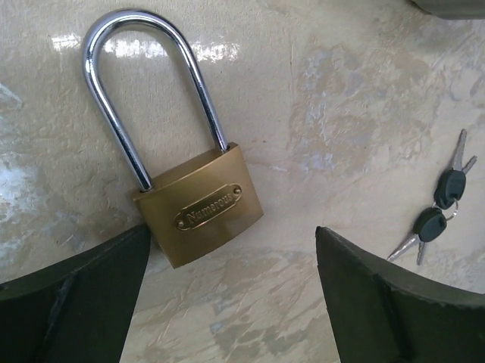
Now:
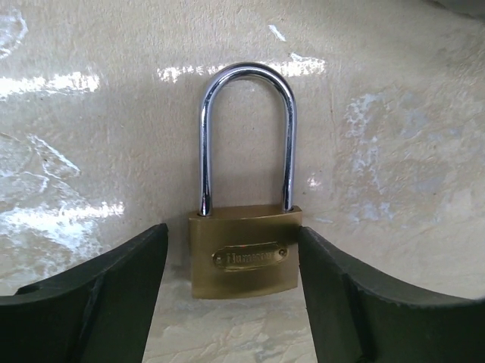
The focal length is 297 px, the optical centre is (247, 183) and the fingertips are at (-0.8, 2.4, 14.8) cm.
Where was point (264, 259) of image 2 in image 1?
[223, 204]
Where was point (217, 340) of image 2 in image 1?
[177, 295]
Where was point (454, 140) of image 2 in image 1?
[380, 101]
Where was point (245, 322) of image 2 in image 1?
[205, 273]
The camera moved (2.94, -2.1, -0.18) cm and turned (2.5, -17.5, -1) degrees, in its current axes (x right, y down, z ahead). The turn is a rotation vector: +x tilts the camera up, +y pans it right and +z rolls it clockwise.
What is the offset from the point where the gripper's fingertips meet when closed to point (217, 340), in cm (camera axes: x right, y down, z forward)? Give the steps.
Same point in image 1: (177, 295)
Lens distortion: small
With the camera's turn undone = (177, 295) rotated by (-2.5, 17.5, 1) degrees = (267, 307)
Disparity in x = 267 - 217 = 50 px
Pixels from centre = 267 - 247 = 20 px
Depth = (focal length * move right - pixels from centre * move ahead) / disparity = (297 * 2.94 - 20 * (-0.18)) / 50 = (873.18 - (-3.6)) / 50 = 876.78 / 50 = 17.5 cm
Right of the camera ~ -1.8 cm
Down from the camera ~ 9.4 cm
From the fingertips = (right, down, depth) - fingertips = (-1.8, 9.4, 17.5) - (-0.8, 2.4, 14.8) = (-1.0, 7.0, 2.7) cm
If I closed now, would that point be between the fingertips? no
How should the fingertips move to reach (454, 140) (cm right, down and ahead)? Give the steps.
Same point in image 1: (380, 101)
Lens distortion: small
With the camera's turn undone = (380, 101) rotated by (-2.5, 17.5, 1) degrees = (510, 102)
Disparity in x = 510 - 454 = 56 px
Pixels from centre = 510 - 247 = 263 px
Depth = (focal length * move right - pixels from centre * move ahead) / disparity = (297 * 2.94 - 263 * (-0.18)) / 56 = (873.18 - (-47.34)) / 56 = 920.52 / 56 = 16.4 cm
Right of the camera ~ 11.6 cm
Down from the camera ~ -2.4 cm
From the fingertips = (right, down, depth) - fingertips = (11.6, -2.4, 16.4) - (-0.8, 2.4, 14.8) = (12.4, -4.8, 1.6) cm
If I closed now, would that point be between the fingertips? no
